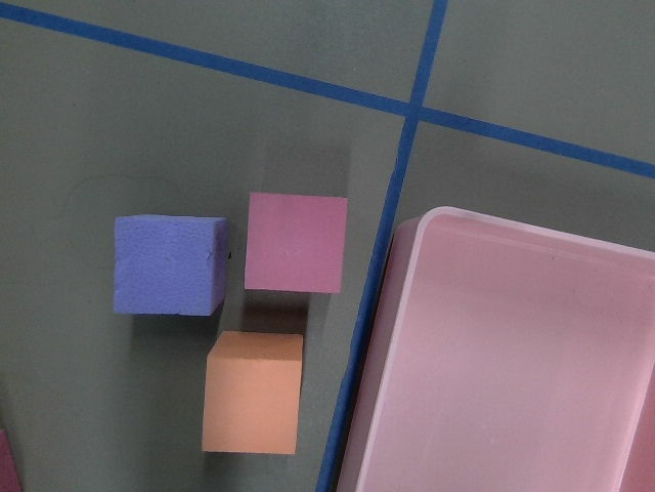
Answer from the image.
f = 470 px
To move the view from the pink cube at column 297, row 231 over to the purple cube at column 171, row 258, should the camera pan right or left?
Left.
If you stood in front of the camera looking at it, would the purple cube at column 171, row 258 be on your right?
Yes.
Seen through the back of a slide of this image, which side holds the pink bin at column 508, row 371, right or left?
Left.
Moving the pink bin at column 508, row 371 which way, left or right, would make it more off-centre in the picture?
Right.
